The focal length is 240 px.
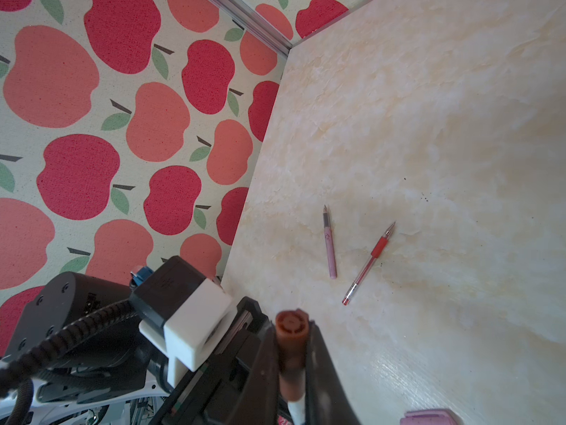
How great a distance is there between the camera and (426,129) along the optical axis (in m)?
0.32

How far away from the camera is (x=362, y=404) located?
1.041 feet

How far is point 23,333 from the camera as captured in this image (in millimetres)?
179

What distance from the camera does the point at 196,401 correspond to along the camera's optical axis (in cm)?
15.8

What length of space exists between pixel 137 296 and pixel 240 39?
2.539 ft

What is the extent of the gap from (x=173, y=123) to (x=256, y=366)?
2.268 feet

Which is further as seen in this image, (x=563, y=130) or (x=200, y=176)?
(x=200, y=176)

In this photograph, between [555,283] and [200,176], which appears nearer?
[555,283]

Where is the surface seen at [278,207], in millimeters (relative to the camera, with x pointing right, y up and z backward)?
(-9, 13, -574)

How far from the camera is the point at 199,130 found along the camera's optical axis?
0.68 meters

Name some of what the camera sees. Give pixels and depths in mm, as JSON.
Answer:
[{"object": "brown cap", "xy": [290, 342], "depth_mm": 83}]

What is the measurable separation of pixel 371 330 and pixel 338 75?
45.8 centimetres

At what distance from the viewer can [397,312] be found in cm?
30.4

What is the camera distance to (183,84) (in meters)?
0.64

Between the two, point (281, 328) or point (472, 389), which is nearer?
point (281, 328)

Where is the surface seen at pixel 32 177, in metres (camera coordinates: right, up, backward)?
(-0.531, 0.071, -0.519)

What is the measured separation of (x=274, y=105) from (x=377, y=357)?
2.115 feet

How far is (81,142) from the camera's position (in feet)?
1.80
